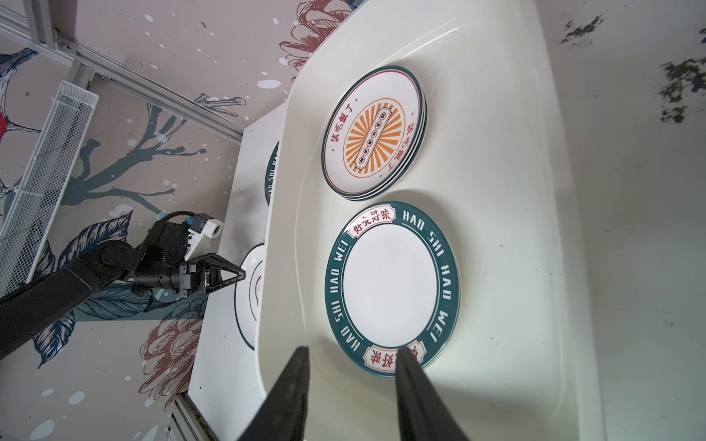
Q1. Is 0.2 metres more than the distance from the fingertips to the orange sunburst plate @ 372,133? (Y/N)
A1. N.

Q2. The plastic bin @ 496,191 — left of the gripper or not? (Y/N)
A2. N.

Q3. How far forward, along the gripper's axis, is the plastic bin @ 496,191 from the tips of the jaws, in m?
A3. About 0.166 metres, forward only.

